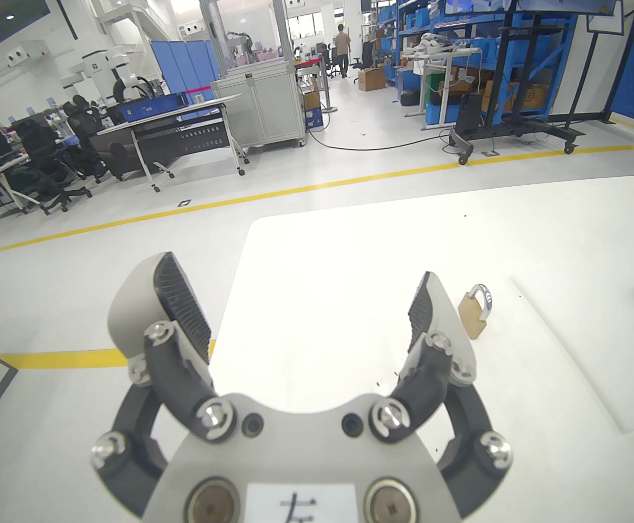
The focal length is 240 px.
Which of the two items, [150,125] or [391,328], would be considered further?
[150,125]

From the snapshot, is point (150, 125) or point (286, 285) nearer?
point (286, 285)

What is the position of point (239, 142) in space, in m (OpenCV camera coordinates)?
(-0.851, -1.505, 2.940)

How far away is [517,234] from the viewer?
0.37m

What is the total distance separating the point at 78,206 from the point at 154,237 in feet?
6.37

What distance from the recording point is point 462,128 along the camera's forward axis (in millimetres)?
2051

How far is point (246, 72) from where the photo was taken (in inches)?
96.96

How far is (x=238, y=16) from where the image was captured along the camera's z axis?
7.725 feet

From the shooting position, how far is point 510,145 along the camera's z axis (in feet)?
6.84

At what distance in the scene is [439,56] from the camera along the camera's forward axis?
2.28 meters

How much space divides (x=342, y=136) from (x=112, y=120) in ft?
9.88

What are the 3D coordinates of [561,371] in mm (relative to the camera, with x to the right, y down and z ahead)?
(267, 115, 225)

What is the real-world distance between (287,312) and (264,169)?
261.2 cm

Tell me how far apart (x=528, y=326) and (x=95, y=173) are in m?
5.00

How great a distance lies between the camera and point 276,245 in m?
0.44

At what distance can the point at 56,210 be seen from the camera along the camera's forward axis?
2937mm

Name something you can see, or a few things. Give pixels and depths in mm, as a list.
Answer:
- silver shackle [488,302]: 238 mm
